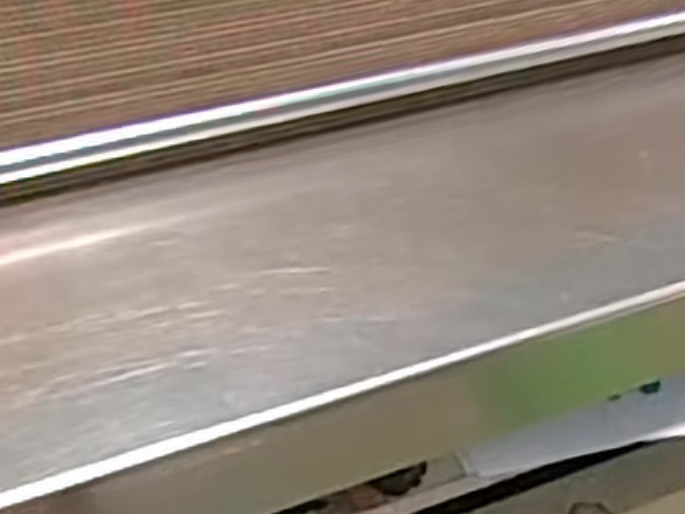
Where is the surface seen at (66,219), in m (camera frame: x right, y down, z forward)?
(-0.235, -0.032, 0.892)

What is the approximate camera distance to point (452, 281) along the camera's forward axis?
2.837 feet

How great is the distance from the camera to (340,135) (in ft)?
3.414

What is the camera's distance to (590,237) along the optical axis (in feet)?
3.018

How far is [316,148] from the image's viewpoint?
39.67 inches

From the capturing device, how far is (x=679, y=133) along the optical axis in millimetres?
1026

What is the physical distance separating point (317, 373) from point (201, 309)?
0.322ft

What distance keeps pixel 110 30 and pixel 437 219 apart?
31.7cm

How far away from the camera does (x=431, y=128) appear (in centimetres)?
104.3

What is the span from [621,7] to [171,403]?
698 mm

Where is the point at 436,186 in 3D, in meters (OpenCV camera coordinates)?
(0.079, -0.064, 0.965)

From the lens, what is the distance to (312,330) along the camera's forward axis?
781 millimetres

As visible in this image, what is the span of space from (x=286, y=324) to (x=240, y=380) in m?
0.065

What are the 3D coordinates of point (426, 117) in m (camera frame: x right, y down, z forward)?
(0.079, -0.138, 1.063)

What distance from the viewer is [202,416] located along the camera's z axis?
0.711m

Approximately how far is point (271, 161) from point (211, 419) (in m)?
0.325

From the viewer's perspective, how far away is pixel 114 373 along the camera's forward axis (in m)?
0.716

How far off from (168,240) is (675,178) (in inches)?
17.46
